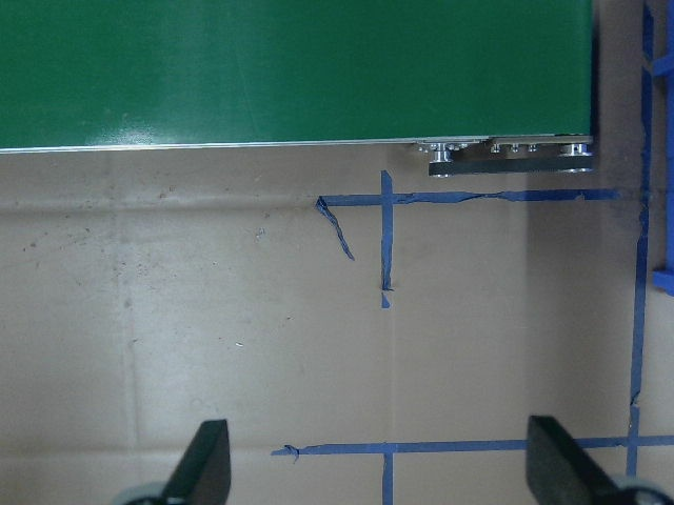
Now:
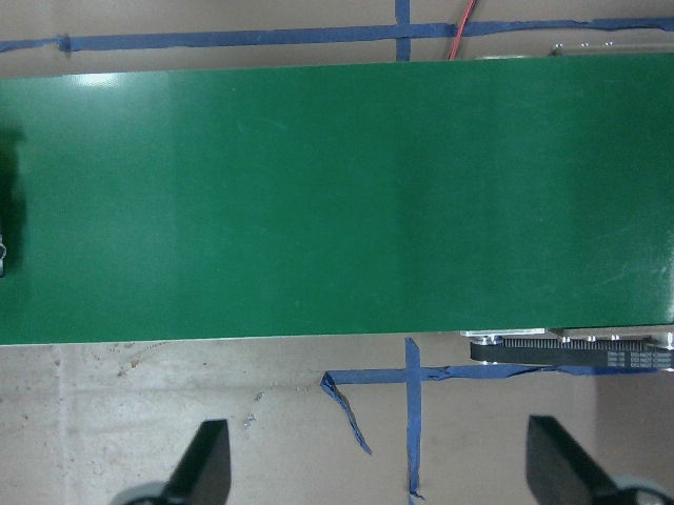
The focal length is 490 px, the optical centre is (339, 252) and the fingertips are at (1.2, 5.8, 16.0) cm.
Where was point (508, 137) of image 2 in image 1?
out of view
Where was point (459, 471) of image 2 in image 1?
[421, 274]
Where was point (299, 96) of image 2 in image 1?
out of view
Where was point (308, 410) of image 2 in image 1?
[305, 226]
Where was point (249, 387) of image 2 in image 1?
[260, 208]
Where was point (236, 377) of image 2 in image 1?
[251, 199]
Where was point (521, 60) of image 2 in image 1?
out of view
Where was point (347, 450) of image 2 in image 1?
[335, 257]
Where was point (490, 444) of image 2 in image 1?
[445, 254]
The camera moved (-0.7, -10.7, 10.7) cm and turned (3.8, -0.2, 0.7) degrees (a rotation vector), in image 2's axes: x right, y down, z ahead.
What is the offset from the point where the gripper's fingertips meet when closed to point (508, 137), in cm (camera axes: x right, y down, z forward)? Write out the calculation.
Match in image 1: out of view, so can't triangulate
Depth by eye ≈ 27.2 cm
Right of the camera = (x − centre x) × depth ÷ focal length = (508 − 339) × 27.2 ÷ 490 = 9.4 cm
Down from the camera = (y − centre y) × depth ÷ focal length = (137 − 252) × 27.2 ÷ 490 = -6.4 cm
From the fingertips = (right, down, depth) − fingertips = (9.4, -6.4, 27.2) − (1.2, 5.8, 16.0) = (8.2, -12.2, 11.2) cm
If I closed now, would that point be between the fingertips? no
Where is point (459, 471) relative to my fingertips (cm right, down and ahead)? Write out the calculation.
Match in image 1: (421, 274)
Lens distortion: small
With the camera's turn undone = (421, 274) rotated by (-3.8, 0.2, -0.7) degrees = (424, 306)
Disparity in y = 306 − 471 = -165 px
Pixels from centre = 306 − 252 = 54 px
Depth = (focal length × move down − pixels from centre × move ahead) ÷ disparity = (490 × (-10.7) − 54 × 10.7) ÷ (-165) = (-5243 − 577.8) ÷ (-165) = -5820.8 ÷ (-165) = 35.3 cm
Right of the camera = (x − centre x) × depth ÷ focal length = (459 − 339) × 35.3 ÷ 490 = 8.6 cm
Down from the camera = (y − centre y) × depth ÷ focal length = (471 − 252) × 35.3 ÷ 490 = 15.8 cm
From the fingertips = (right, down, depth) − fingertips = (8.6, 15.8, 35.3) − (1.2, 5.8, 16.0) = (7.4, 10.0, 19.3) cm
If I closed now, would that point be between the fingertips? no
